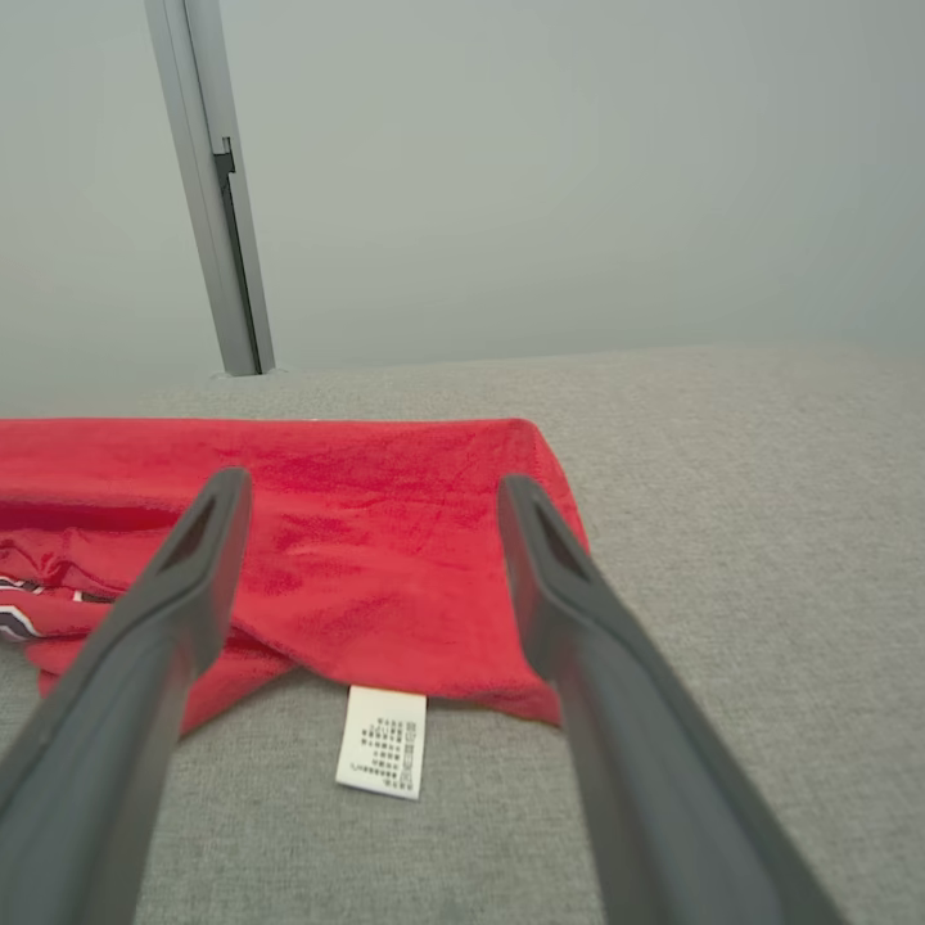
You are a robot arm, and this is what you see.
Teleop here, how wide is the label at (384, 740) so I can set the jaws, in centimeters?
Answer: 2.5 centimeters
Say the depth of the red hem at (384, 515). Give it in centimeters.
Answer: 25.8 centimeters
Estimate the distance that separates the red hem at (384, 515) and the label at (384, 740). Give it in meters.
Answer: 0.090 meters
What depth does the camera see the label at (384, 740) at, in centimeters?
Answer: 19.5 centimeters
